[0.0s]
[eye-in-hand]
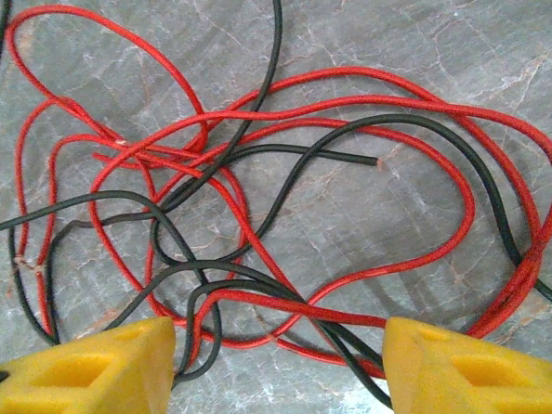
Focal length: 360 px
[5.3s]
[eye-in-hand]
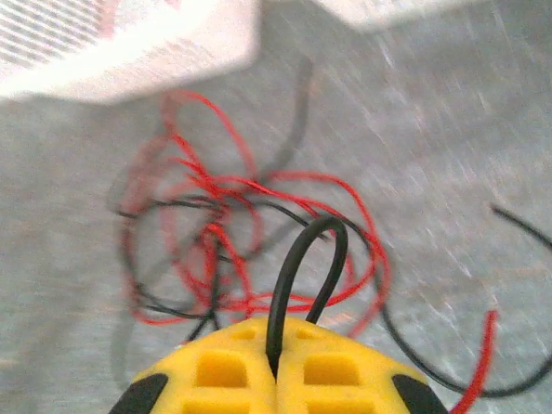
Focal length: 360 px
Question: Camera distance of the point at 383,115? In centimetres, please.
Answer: 24.8

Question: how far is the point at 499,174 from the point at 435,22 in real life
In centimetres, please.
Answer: 11.2

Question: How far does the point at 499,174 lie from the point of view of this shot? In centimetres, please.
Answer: 21.1

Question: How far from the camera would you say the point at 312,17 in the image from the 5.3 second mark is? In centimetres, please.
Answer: 28.5

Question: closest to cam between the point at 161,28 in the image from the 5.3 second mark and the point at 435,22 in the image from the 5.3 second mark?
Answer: point at 161,28 in the image from the 5.3 second mark

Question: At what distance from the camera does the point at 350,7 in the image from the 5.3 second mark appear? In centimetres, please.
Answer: 22.0

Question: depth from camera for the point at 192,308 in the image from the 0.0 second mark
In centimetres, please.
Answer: 14.9

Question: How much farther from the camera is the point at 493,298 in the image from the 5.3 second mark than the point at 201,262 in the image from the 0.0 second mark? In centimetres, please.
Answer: 7.4

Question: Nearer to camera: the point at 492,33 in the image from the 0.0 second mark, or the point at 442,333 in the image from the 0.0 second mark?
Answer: point at 442,333 in the image from the 0.0 second mark

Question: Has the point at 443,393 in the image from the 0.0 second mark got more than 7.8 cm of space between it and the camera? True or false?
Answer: false

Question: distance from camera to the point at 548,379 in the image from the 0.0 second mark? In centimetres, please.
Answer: 6.2

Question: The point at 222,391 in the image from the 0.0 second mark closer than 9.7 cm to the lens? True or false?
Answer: false

